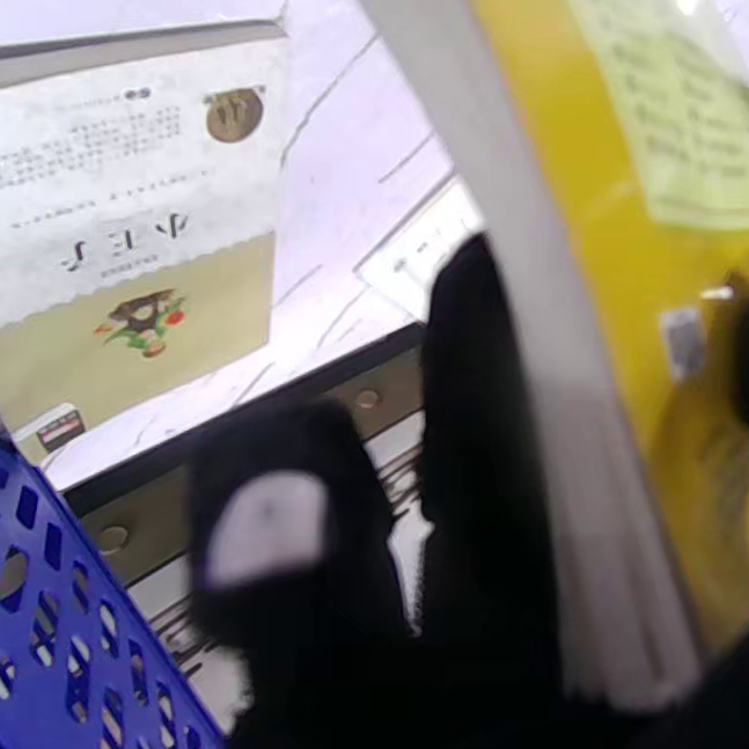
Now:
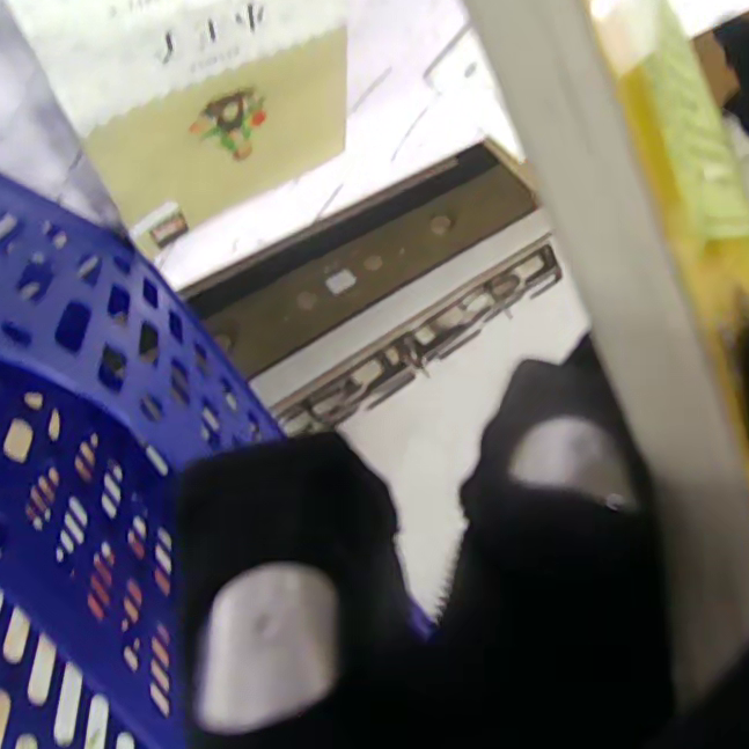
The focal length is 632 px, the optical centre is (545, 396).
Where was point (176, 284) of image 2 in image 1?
[62, 486]
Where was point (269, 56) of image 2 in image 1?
[190, 260]
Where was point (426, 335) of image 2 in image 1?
hidden
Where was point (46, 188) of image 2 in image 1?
out of view
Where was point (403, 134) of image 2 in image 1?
[329, 324]
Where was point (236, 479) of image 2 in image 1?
on the gripper
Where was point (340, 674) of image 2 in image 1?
on the gripper
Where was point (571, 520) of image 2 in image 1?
moved
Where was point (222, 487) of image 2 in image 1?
on the gripper
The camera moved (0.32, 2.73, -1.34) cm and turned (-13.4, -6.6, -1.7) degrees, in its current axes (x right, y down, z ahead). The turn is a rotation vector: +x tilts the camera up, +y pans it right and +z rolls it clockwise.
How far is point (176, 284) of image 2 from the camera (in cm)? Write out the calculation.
In image 1: (62, 486)
Lens distortion: small
With the camera's turn undone = (62, 486) rotated by (13.4, 6.6, 1.7) degrees = (170, 324)
Parallax in y = 324 - 284 = 40 px
Pixels from centre = 324 - 396 = -72 px
Depth = (focal length · move down - pixels from centre · move ahead) / parallax = (632 · 2.73 - (-72) · (-1.34)) / 40 = (1725.36 - 96.48) / 40 = 1628.88 / 40 = 40.7 cm
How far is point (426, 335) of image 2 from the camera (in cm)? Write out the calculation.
In image 1: hidden, so can't triangulate
Depth by eye ≈ 59.7 cm
